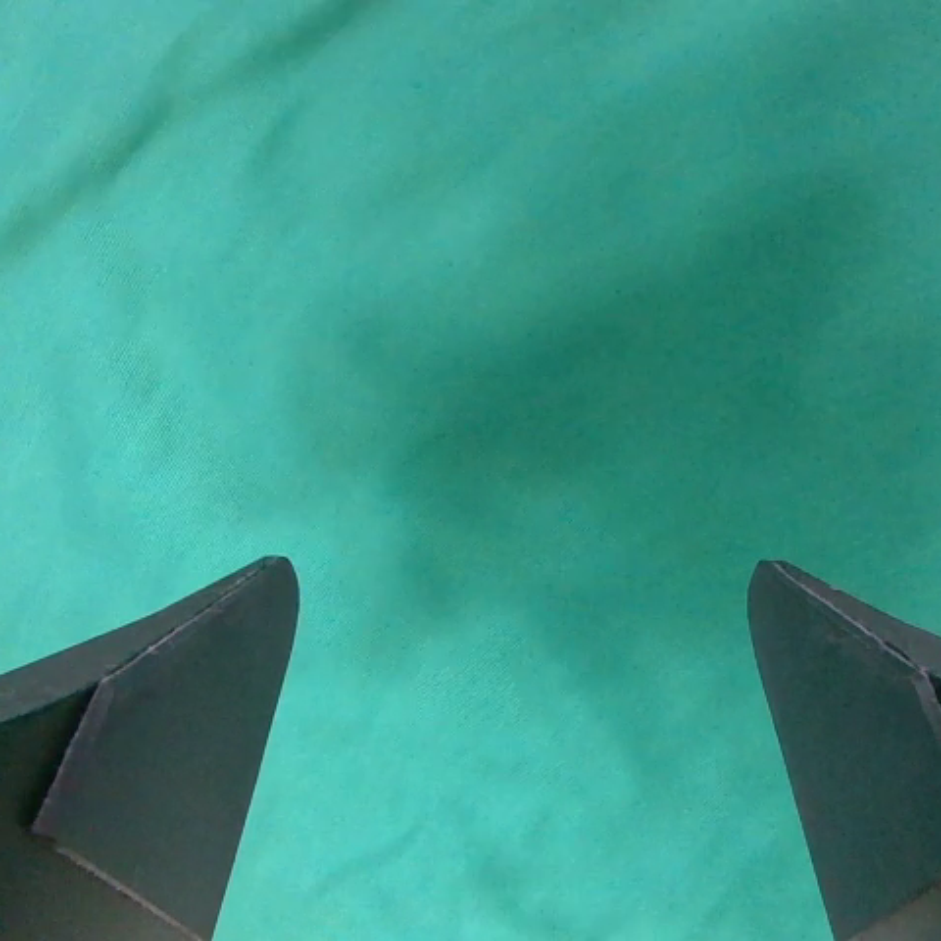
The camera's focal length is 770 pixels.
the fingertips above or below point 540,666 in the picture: above
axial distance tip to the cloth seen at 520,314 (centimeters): 6
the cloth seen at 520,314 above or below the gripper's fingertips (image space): above
